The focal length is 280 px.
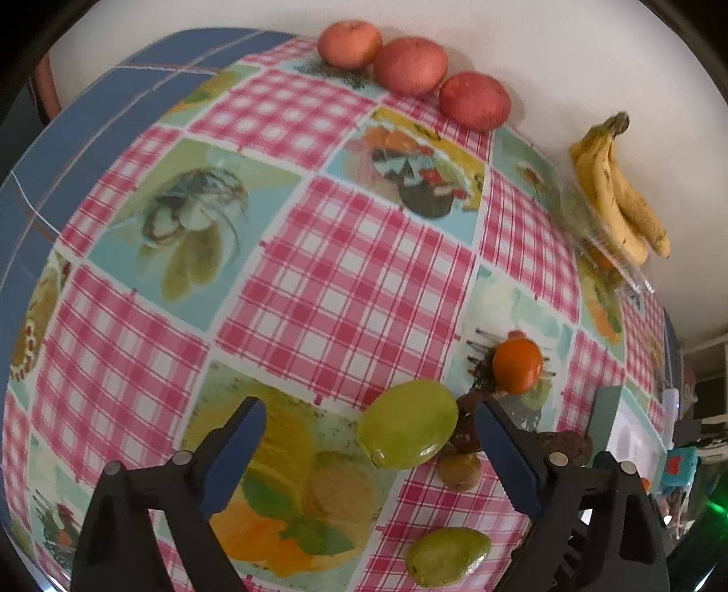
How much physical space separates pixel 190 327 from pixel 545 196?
1.136 ft

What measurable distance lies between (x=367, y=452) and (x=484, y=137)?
0.32m

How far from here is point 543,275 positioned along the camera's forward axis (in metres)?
0.20

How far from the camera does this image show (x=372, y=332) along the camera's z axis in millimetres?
151

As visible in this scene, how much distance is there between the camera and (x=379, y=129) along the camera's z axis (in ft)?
0.62

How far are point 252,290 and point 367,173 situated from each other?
11.0 centimetres

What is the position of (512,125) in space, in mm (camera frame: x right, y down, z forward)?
(192, -260, 269)

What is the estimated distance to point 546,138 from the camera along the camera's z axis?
26.0 centimetres

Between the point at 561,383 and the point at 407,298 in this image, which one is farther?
the point at 561,383

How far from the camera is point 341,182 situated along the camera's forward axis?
0.546 feet

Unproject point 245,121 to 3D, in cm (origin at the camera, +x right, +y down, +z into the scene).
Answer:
(-9.4, -15.2, 15.9)

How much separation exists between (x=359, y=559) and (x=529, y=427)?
144 millimetres

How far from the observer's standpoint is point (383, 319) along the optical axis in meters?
0.15

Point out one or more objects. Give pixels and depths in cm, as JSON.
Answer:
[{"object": "orange", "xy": [518, 365], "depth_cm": 14.4}, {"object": "green fruit", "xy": [407, 425], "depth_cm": 11.2}, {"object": "small brown fruit", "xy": [460, 469], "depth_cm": 12.9}]

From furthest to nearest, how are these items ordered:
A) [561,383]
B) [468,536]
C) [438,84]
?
[438,84], [561,383], [468,536]

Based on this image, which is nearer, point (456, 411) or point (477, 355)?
point (456, 411)

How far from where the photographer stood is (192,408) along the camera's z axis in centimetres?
11.4

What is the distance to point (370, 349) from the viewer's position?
0.15 m
